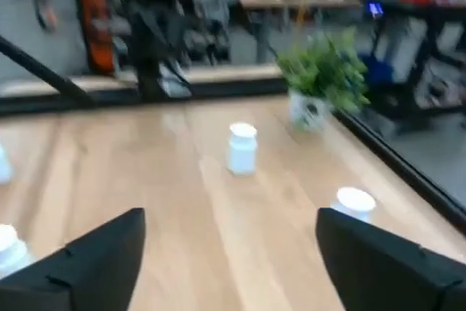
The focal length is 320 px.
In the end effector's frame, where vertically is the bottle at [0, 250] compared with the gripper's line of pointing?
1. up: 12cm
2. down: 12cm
2.
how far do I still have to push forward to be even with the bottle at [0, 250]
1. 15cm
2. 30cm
1.
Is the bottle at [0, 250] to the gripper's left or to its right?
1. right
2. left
2.
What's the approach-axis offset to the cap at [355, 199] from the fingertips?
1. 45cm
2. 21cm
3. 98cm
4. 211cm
2.
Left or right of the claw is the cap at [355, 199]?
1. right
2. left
1.
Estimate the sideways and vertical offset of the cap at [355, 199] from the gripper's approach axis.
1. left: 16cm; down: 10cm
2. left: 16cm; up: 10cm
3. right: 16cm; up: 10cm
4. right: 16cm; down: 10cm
4.
